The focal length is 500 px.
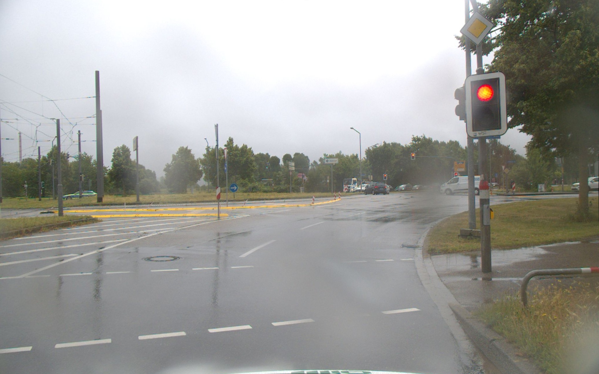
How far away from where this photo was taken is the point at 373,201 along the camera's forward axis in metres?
33.5

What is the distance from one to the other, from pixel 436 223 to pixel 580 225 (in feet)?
14.5

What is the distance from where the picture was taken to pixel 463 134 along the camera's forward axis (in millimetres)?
8540

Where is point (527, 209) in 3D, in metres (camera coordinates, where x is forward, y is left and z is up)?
(23.27, -10.29, -1.12)

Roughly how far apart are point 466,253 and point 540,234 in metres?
3.65

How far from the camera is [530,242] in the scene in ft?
38.7

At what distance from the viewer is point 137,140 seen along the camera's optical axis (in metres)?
31.7

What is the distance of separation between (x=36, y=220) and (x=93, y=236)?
14.0 feet

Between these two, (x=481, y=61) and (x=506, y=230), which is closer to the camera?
(x=481, y=61)

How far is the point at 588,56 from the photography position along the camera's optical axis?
570 inches

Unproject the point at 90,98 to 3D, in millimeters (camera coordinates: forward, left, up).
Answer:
(34262, 14534, 5534)

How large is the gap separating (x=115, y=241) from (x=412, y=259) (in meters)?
7.42

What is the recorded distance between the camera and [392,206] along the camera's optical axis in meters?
28.2

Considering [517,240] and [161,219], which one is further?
[161,219]

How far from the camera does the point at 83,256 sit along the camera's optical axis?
10.2 m

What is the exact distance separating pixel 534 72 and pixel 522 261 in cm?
1036

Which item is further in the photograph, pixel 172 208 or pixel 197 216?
pixel 172 208

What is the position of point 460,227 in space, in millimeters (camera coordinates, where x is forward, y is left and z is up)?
(15000, -4665, -1248)

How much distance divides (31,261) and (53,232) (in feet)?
19.0

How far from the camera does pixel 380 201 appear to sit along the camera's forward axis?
33251 millimetres

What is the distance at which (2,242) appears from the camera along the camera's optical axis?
487 inches

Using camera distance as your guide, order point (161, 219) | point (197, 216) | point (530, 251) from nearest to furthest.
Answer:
point (530, 251)
point (161, 219)
point (197, 216)

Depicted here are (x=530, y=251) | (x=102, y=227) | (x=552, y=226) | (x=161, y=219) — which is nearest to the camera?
(x=530, y=251)
